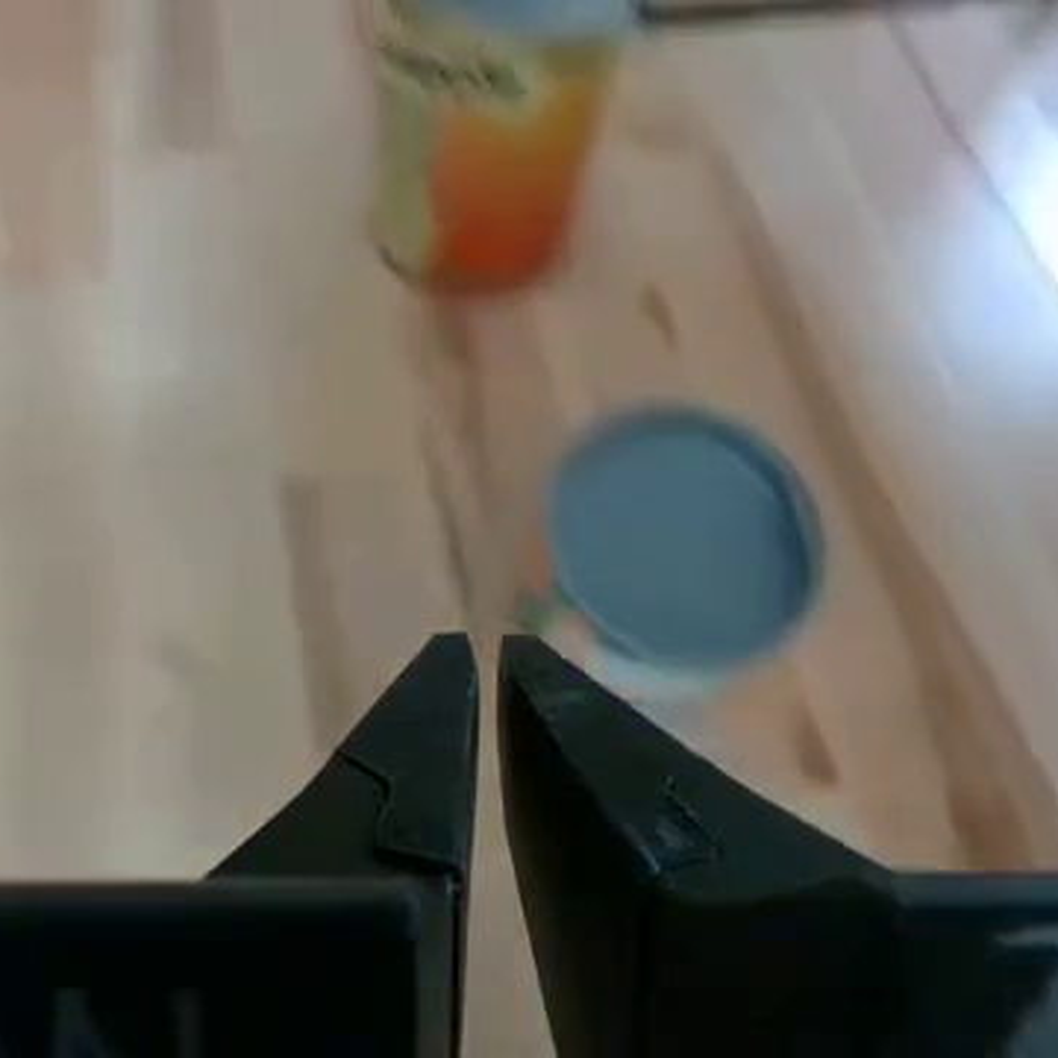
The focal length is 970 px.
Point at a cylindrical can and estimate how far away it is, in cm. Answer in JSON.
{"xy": [495, 69], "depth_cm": 22.7}
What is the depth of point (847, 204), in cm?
33.6
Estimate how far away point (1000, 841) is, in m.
0.242
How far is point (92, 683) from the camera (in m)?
0.243
